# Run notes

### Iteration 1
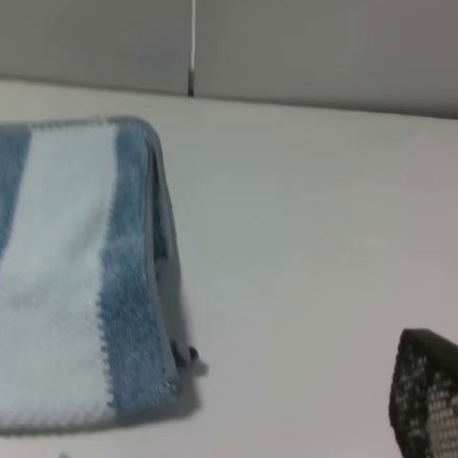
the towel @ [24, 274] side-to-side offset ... Left: 94 millimeters

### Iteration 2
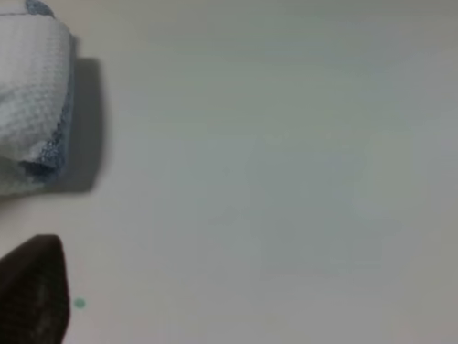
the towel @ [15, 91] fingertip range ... 364 millimeters
